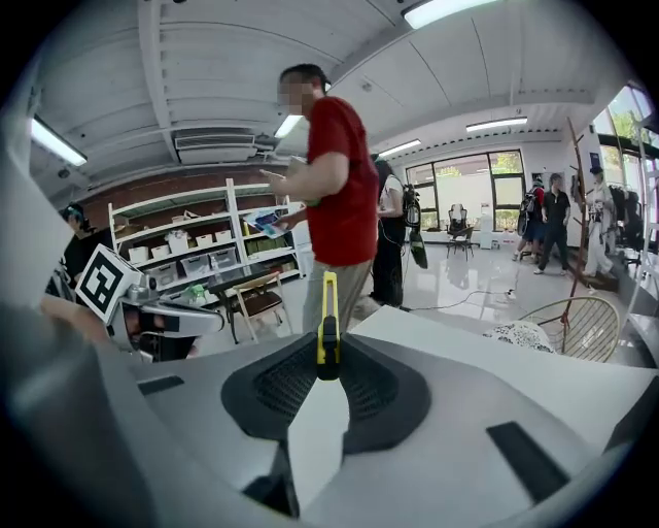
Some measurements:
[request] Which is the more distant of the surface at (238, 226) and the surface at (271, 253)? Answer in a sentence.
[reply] It's the surface at (271, 253).
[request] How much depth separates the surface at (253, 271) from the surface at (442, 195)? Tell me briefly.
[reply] Looks like 8.1 ft.
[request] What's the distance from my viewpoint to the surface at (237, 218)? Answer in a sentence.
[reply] Its depth is about 7.4 ft.
